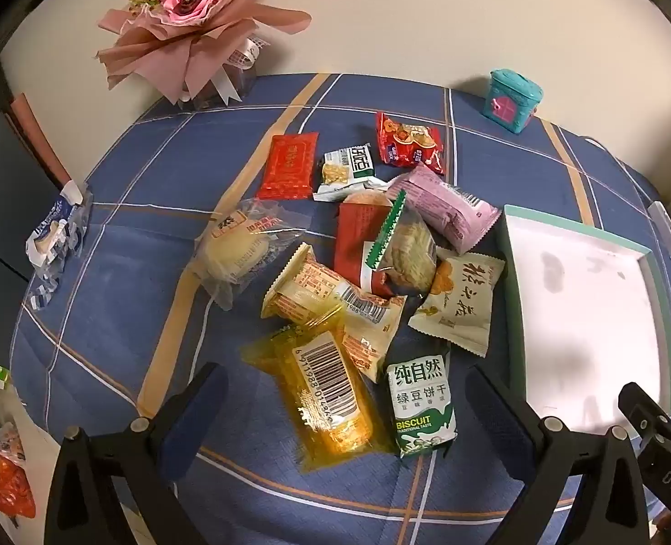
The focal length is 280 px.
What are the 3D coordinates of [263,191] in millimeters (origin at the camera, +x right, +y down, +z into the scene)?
(-75, -84, 276)

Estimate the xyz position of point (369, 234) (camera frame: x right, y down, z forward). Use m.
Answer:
(0.026, -0.028, 0.209)

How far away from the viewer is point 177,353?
0.206 m

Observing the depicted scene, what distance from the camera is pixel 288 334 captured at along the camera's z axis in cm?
16.7

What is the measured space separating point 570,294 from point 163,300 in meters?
0.401

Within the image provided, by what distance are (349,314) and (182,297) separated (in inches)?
6.26

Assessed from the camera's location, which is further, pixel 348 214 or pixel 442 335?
pixel 348 214

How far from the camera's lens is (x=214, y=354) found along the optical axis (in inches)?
8.09

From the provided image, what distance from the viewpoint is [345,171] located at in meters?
0.258

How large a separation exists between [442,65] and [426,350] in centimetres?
47.5

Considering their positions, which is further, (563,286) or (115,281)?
(115,281)

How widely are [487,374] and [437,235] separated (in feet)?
0.609

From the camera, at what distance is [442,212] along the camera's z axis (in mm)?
225

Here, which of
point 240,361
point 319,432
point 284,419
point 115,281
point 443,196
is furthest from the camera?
point 115,281

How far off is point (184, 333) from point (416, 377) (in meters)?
0.191

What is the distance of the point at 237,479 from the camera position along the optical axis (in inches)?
6.16

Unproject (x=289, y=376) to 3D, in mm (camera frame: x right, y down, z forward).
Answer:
(-25, 56, 143)

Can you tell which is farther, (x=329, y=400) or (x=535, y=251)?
(x=535, y=251)

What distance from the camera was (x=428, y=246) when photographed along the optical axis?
210mm

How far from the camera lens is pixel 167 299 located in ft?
0.758

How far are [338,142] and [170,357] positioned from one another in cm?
29.5

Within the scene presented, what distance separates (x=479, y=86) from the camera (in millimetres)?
376

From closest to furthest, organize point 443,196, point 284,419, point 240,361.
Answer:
point 284,419, point 240,361, point 443,196
